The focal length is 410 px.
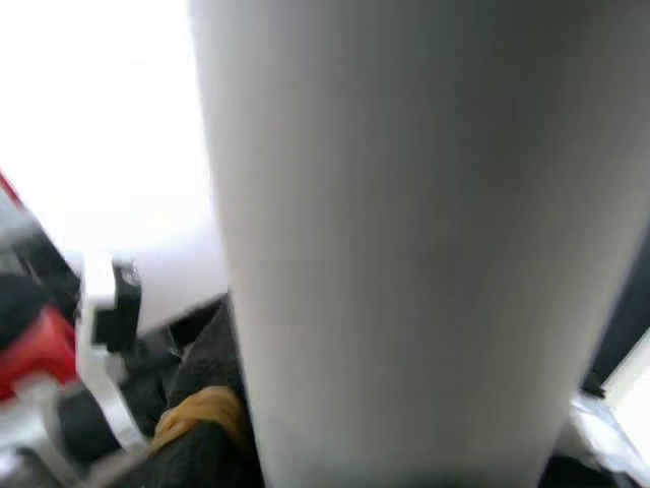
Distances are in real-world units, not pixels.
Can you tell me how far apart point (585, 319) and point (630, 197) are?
0.018 meters

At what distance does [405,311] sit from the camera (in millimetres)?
54

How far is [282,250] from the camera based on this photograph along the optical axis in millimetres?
57

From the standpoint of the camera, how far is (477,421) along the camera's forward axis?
0.062m

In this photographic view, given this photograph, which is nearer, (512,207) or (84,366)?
(512,207)

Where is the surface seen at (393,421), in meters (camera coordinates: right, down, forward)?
(0.010, 0.027, 0.062)

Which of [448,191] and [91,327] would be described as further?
[91,327]

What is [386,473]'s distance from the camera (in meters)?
0.067

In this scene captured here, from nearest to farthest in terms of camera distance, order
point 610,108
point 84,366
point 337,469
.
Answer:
point 610,108 → point 337,469 → point 84,366

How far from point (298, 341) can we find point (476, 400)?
2.8cm

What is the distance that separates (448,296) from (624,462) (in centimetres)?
4.5

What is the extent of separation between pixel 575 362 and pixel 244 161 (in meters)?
0.059

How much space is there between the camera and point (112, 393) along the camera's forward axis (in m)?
0.229

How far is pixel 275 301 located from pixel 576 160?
43 millimetres

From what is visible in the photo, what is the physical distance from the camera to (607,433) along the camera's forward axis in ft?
0.230

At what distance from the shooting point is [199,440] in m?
0.064

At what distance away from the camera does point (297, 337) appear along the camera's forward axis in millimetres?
60

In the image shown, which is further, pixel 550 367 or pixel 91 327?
pixel 91 327

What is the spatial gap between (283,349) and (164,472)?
0.026 metres

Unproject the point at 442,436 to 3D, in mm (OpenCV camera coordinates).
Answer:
(18, 30, 63)

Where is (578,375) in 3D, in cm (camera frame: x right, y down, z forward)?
(4.2, 2.2, 6.8)

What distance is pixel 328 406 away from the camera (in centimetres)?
6.3

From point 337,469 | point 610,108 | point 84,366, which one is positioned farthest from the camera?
point 84,366
